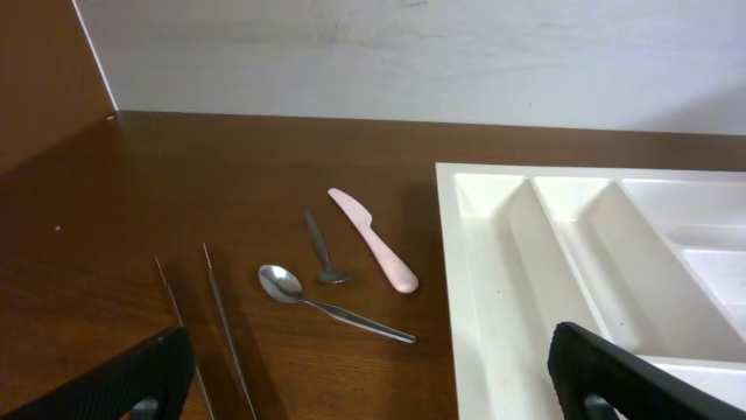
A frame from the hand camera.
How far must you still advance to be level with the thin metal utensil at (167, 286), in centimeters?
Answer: 19.5 cm
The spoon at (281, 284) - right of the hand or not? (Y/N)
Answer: N
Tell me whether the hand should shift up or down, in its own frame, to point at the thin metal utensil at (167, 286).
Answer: down
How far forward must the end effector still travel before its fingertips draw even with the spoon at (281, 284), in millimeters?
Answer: 195 mm
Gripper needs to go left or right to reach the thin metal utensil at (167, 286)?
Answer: left
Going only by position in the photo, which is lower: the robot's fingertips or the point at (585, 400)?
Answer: the point at (585, 400)
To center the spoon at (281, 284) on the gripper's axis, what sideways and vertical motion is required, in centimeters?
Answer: 8.0 cm to the left, then 12.8 cm down
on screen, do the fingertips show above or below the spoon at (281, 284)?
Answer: below
